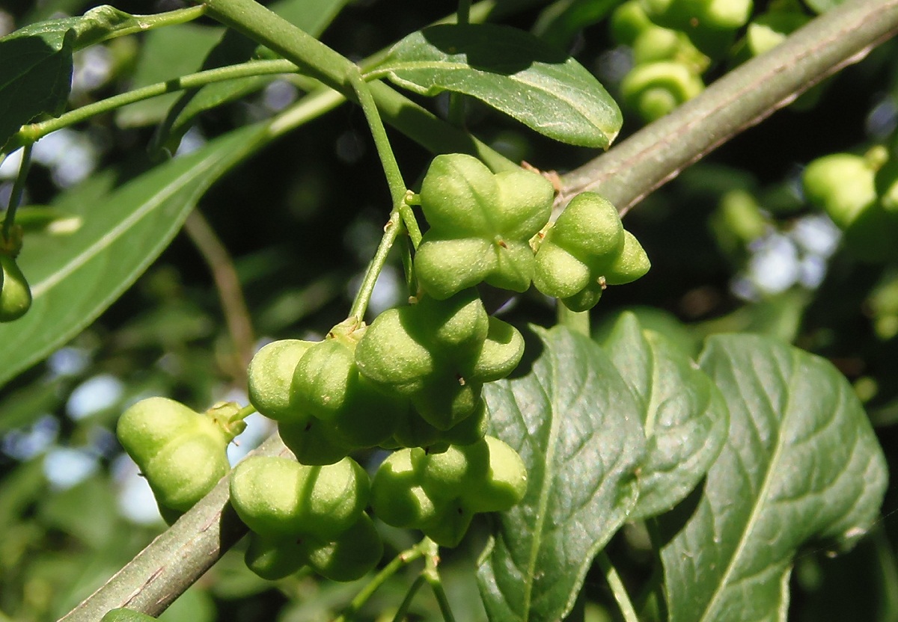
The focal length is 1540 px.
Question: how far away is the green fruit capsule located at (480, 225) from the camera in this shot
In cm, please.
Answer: 12.5 cm

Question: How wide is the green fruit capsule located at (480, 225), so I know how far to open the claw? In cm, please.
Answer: 1.2 cm

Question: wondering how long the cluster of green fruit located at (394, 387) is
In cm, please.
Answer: 4.6 cm

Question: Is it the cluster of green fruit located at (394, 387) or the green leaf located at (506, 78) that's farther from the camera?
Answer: the green leaf

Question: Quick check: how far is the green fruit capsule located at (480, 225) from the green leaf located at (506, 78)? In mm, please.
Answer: 32 mm

